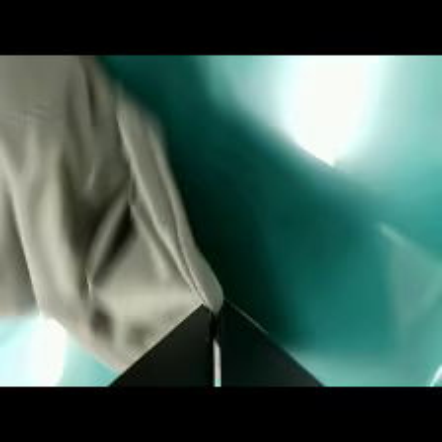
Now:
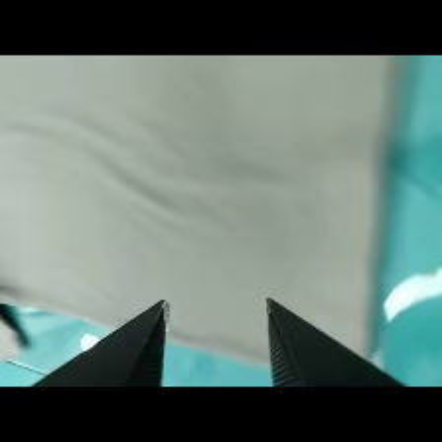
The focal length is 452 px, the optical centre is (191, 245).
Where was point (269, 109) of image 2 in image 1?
out of view
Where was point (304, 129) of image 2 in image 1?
out of view
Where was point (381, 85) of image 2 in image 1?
out of view
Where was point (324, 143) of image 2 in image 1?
out of view
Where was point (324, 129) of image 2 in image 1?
out of view
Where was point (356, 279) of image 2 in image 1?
out of view
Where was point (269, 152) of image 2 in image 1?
out of view
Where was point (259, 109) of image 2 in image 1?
out of view
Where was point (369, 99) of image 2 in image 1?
out of view
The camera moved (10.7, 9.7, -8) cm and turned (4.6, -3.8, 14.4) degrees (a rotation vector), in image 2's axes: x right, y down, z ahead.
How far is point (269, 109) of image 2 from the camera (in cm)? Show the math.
In image 1: out of view, so can't triangulate
Depth ≈ 27.3 cm
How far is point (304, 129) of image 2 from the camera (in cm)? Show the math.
In image 1: out of view, so can't triangulate
Depth ≈ 26.8 cm
